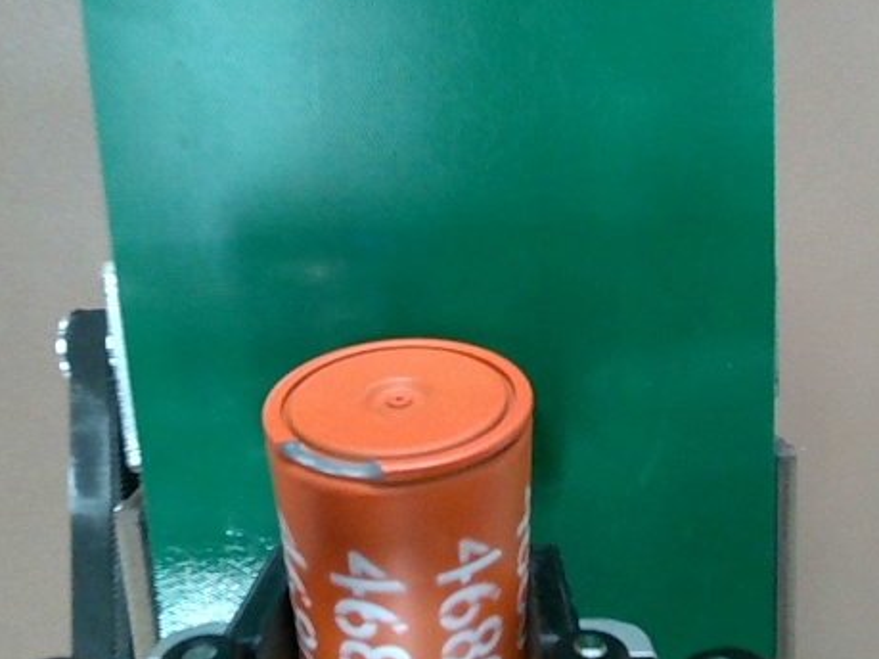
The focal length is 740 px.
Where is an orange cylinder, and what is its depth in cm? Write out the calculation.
Pixel: (395, 439)
Opposite edges: (284, 547), (527, 547)
Size in the image = 527 - 284 = 243 px
True size ≈ 4.3 cm
Depth = focal length * true size / size in the image = 740 * 4.3 / 243 = 13.1 cm
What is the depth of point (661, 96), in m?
0.163
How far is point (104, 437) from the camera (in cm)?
18.6
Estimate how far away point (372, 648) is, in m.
0.127
